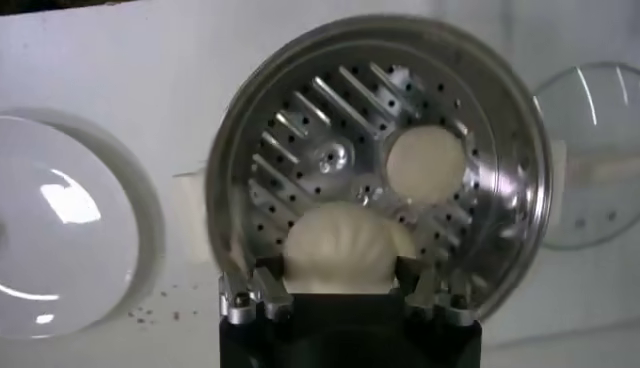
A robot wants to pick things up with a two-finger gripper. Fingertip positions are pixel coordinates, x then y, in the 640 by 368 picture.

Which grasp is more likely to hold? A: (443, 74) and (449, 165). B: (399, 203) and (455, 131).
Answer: B

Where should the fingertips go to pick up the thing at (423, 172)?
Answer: [[403, 204], [442, 122]]

